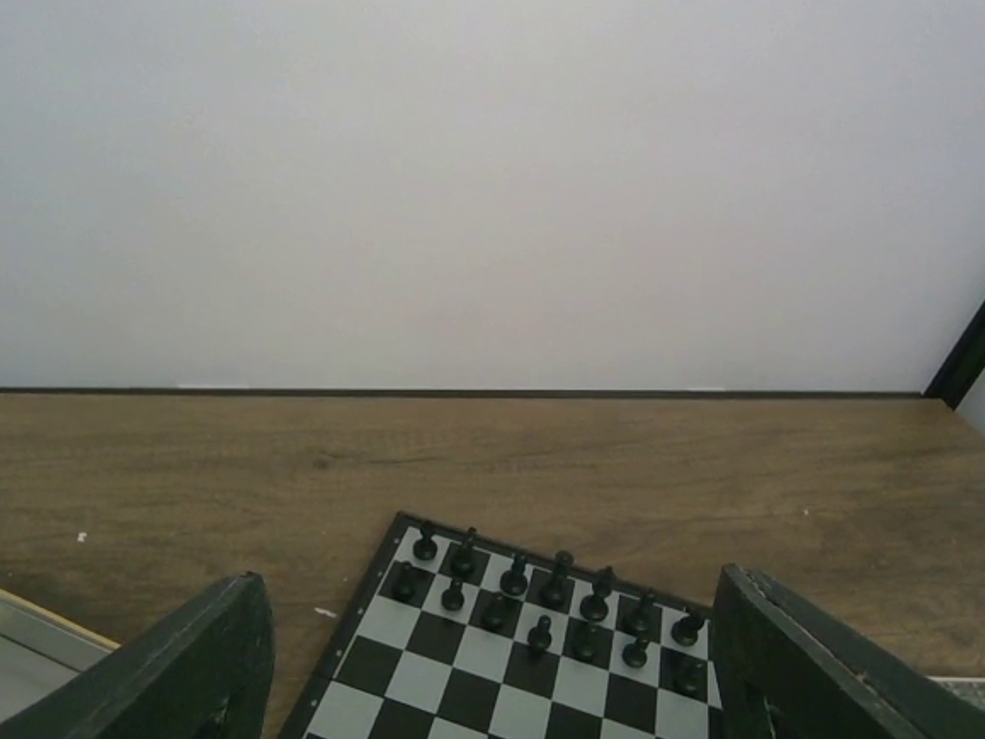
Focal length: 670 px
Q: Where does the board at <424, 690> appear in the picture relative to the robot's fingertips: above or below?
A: below
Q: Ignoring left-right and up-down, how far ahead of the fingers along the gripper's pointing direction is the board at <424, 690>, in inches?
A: around 8.0 in
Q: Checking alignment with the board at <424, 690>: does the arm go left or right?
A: left
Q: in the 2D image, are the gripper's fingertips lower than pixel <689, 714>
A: no
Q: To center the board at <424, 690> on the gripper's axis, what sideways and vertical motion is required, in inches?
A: left by 1.6 in, down by 10.5 in
